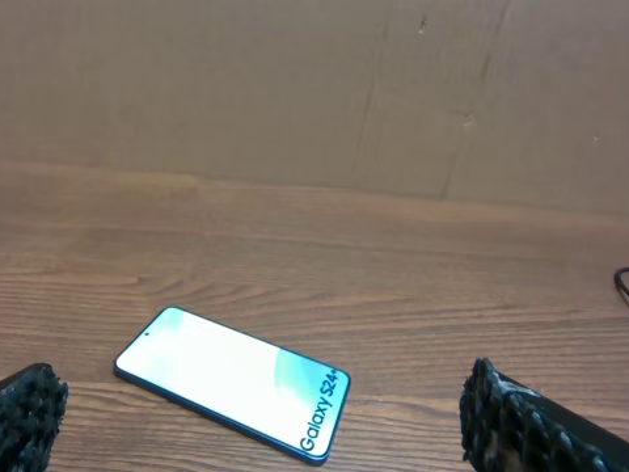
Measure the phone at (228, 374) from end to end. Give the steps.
Physical size ≈ 15.8 cm
Edge pixels: (136, 335), (338, 422)
Size in pixels = √((338 − 136)² + (422 − 335)²) = 220 px
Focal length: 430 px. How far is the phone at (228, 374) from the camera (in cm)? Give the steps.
Distance = focal length × physical size / size in pixels = 430 × 15.8 / 220 = 30.9 cm
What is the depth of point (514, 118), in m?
0.594
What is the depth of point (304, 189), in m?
0.617
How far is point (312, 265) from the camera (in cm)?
44.8
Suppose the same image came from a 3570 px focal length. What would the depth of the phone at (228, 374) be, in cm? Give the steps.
Distance = focal length × physical size / size in pixels = 3570 × 15.8 / 220 = 256.4 cm
